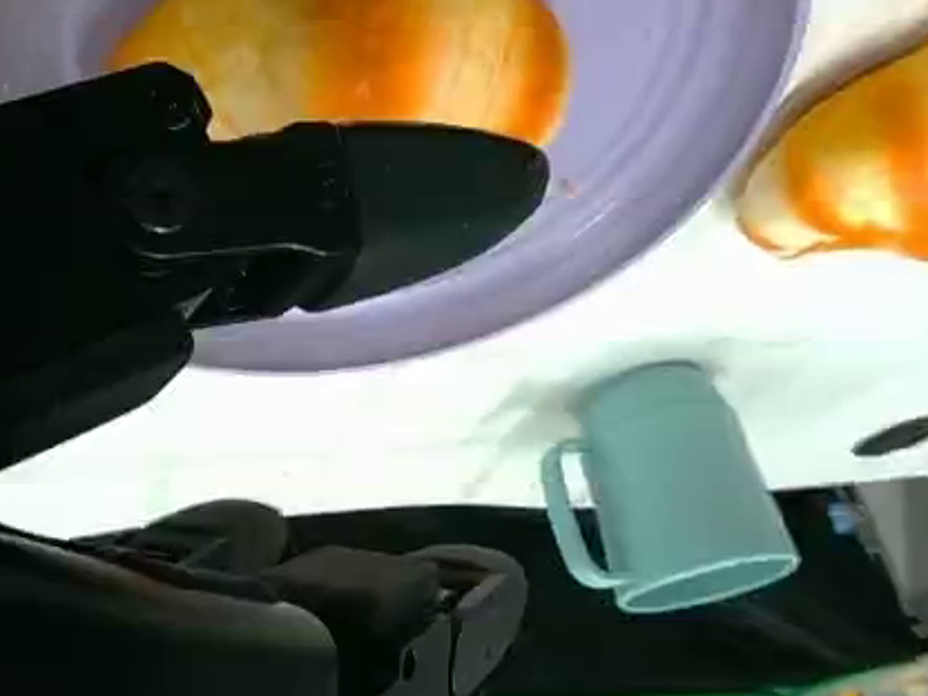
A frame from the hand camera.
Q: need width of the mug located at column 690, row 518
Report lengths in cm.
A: 9.5 cm
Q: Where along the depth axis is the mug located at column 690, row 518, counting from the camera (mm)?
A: 365 mm
